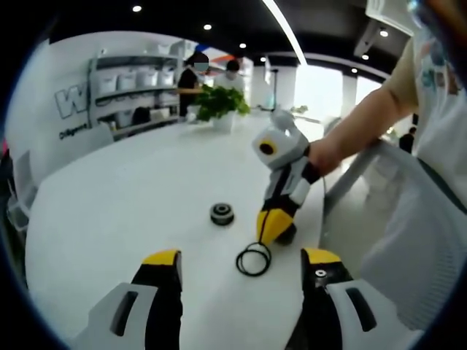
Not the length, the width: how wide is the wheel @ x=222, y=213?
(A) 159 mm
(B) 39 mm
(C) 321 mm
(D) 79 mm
B

